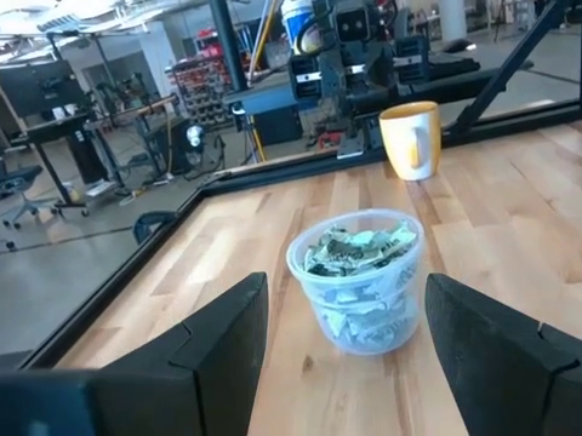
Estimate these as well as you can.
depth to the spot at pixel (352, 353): 263 mm
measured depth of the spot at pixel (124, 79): 3585 mm
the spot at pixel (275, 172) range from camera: 585 mm
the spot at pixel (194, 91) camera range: 3487 mm
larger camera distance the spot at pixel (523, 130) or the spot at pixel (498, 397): the spot at pixel (523, 130)
